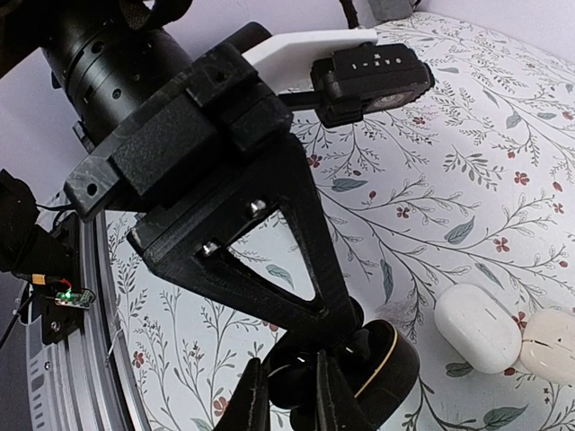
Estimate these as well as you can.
> Could you estimate how far the point at (73, 394) is from the camera? Answer in inches. Round it. Leave out the unit.
8
> I need the actual distance from the point at (391, 215) to the point at (486, 419), not the on-screen one. Answer in inches. Round it. Leave out the unit.
7
> I need to know which is nearer the camera, the point at (486, 419) or the point at (127, 362).
point at (486, 419)
> Which object has the greater depth, the point at (391, 215) or the point at (483, 36)?
point at (483, 36)
> Looking at this photo, what's the depth of the point at (533, 326)? Answer in inches. Round it. Leave out the unit.
6
